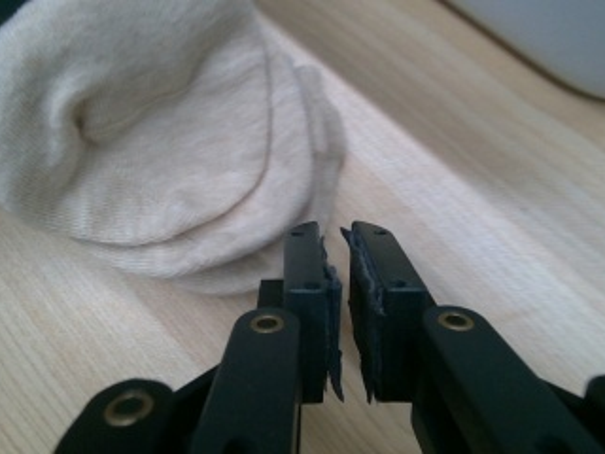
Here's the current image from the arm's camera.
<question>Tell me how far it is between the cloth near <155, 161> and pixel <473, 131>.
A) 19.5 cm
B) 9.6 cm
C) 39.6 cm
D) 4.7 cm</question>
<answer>B</answer>
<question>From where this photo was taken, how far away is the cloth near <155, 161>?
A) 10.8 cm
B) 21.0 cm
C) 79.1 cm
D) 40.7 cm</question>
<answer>A</answer>
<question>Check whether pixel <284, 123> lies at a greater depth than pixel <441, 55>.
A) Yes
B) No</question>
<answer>B</answer>
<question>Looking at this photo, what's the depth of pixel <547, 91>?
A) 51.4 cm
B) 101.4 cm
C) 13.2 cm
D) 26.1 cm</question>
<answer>C</answer>
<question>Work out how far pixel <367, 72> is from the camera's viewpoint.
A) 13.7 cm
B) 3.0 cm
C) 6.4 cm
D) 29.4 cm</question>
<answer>A</answer>
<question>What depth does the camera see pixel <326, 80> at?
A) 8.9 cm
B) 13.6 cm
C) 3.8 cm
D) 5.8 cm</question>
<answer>B</answer>
